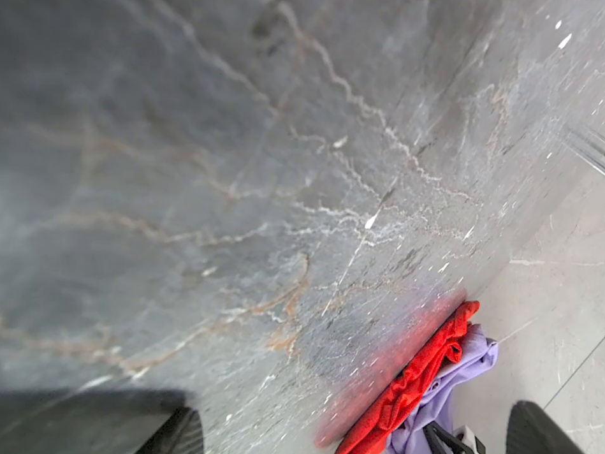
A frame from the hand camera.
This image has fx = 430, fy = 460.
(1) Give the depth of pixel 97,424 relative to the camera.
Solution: The depth at pixel 97,424 is 78 millimetres.
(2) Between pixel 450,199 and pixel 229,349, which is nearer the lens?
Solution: Between pixel 229,349 and pixel 450,199, the one that comes first in depth is pixel 229,349.
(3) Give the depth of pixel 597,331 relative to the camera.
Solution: In camera coordinates, pixel 597,331 has a depth of 658 millimetres.
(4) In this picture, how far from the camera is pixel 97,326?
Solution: Along the camera's viewing axis, pixel 97,326 is 60 millimetres out.
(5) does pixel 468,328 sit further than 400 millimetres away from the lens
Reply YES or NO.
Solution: YES
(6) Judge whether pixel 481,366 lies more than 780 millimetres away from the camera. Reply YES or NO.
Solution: NO
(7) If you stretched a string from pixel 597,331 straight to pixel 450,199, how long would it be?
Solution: Pixel 597,331 and pixel 450,199 sit about 693 millimetres from each other.
